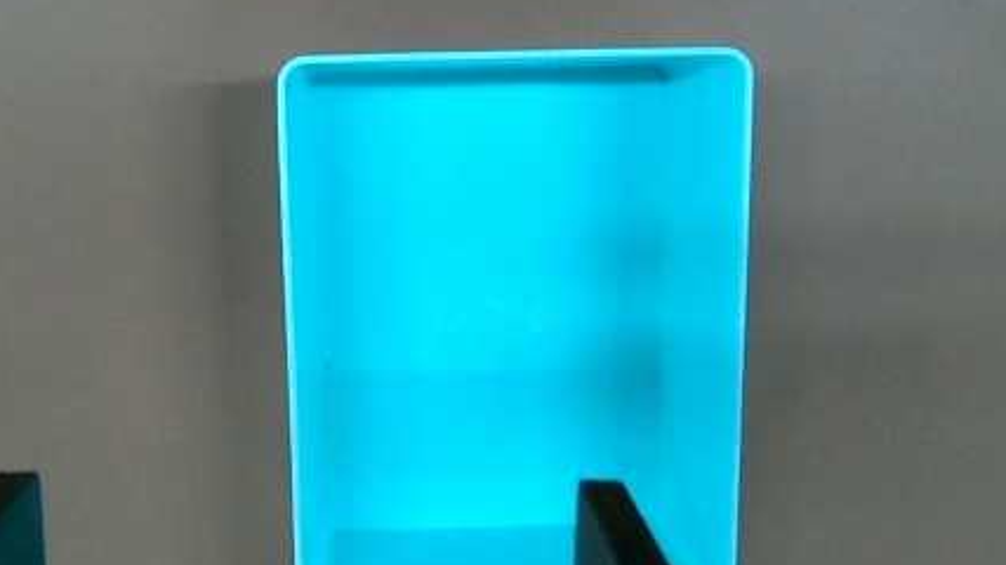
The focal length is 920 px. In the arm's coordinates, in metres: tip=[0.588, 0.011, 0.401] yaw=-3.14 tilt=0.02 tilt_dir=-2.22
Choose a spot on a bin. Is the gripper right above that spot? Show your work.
Bin: pixel (512, 326)
Where the gripper would land: (347, 199)
Gap right in the picture ≈ 0.101 m
Gap up in the picture ≈ -0.081 m
Picture right, in the arm's axes = (cos(yaw), sin(yaw)) = (cos(-3.14), sin(-3.14)) = (-1.000, -0.002)
Picture up, in the arm's axes = (-sin(yaw), cos(yaw)) = (0.002, -1.000)
Move = gap right × picture right + gap up × picture up = 0.101 × (-1.000, -0.002) + (-0.081) × (0.002, -1.000) = (-0.101, 0.081) m
Target = tip + move = (0.588, 0.011) + (-0.101, 0.081) = (0.487, 0.092) m
Length of the move = √((-0.101)² + 0.081²) = 0.129 m
Lined up (within 0.02 m)? 0.129 ≥ 0.02, so no
